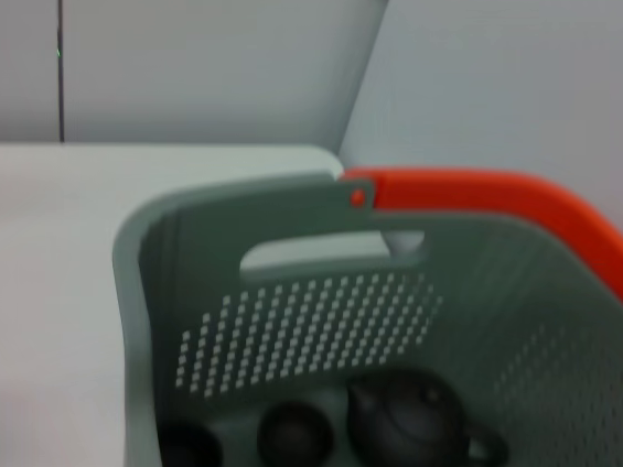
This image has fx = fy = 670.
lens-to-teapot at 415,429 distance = 39.5 cm.
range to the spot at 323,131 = 70.1 cm.
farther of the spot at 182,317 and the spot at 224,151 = The spot at 224,151.
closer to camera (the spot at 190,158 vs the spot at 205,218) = The spot at 205,218.
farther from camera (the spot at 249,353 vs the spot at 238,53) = The spot at 238,53.
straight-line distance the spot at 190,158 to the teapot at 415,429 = 34.0 cm.
